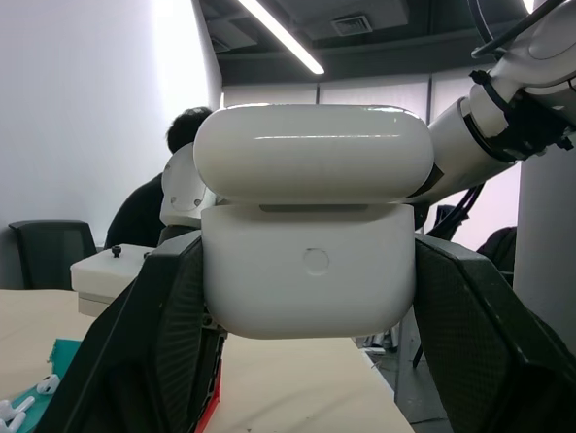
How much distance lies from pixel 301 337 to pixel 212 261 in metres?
0.03

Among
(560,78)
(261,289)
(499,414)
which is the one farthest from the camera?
(560,78)

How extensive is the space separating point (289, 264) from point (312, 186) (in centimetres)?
1.8

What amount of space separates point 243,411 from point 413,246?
0.31 meters

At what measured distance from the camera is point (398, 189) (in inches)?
3.19

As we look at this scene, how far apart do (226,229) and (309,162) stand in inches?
0.97

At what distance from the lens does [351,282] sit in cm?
8.5

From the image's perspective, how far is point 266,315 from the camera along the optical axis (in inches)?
3.32

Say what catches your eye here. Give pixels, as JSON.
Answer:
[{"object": "person", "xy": [140, 216]}]

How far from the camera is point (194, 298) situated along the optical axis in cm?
8.0

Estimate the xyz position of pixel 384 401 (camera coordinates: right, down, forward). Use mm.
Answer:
(97, 188, 386)

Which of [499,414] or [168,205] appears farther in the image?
[168,205]

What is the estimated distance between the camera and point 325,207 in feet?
0.29

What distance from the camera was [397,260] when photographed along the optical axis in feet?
0.28

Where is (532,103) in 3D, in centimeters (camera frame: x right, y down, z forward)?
(16.2, -7.5, 25.4)

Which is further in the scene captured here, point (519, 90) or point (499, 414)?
point (519, 90)

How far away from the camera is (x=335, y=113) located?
7.9cm

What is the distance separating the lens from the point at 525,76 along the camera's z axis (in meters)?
0.25
